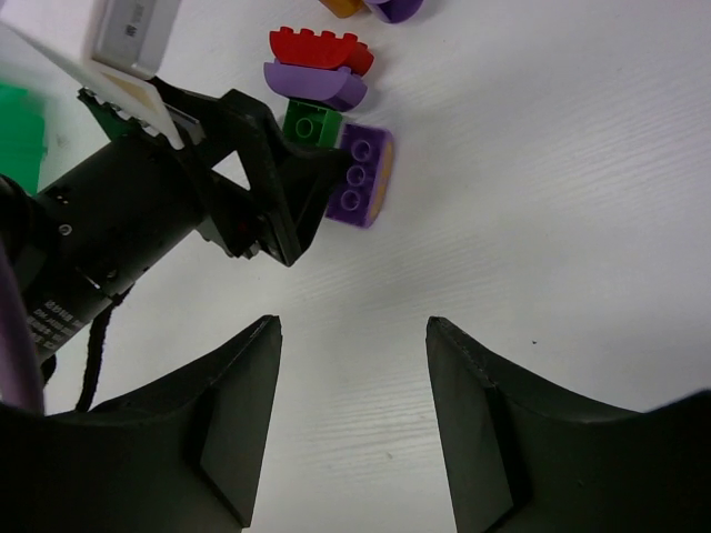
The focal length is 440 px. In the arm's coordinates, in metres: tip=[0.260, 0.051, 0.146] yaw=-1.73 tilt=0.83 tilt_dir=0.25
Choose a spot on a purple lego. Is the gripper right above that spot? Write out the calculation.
Purple lego: pixel (357, 200)
Going straight down, the gripper lands at: (448, 271)
Gap right in the image ~ -0.055 m
Gap up in the image ~ 0.047 m
Image right, in the arm's axes = (cos(yaw), sin(yaw)) = (cos(-1.73), sin(-1.73)) = (-0.159, -0.987)
Image up, in the arm's axes = (-sin(yaw), cos(yaw)) = (0.987, -0.159)
Move = gap right * image right + gap up * image up = -0.055 * (-0.159, -0.987) + 0.047 * (0.987, -0.159) = (0.055, 0.047) m
Target = tip + move = (0.260, 0.051) + (0.055, 0.047) = (0.315, 0.098) m
Length of the move = sqrt(0.055**2 + 0.047**2) = 0.072 m
Lined up (within 0.02 m)? 0.072 >= 0.02, so no
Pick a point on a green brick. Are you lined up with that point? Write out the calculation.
Green brick: pixel (312, 124)
Going straight down, the gripper lands at: (448, 271)
Gap right in the image ~ -0.086 m
Gap up in the image ~ 0.097 m
Image right, in the arm's axes = (cos(yaw), sin(yaw)) = (cos(-1.73), sin(-1.73)) = (-0.159, -0.987)
Image up, in the arm's axes = (-sin(yaw), cos(yaw)) = (0.987, -0.159)
Move = gap right * image right + gap up * image up = -0.086 * (-0.159, -0.987) + 0.097 * (0.987, -0.159) = (0.109, 0.069) m
Target = tip + move = (0.260, 0.051) + (0.109, 0.069) = (0.369, 0.120) m
Length of the move = sqrt(0.109**2 + 0.069**2) = 0.129 m
Lined up (within 0.02 m)? 0.129 >= 0.02, so no
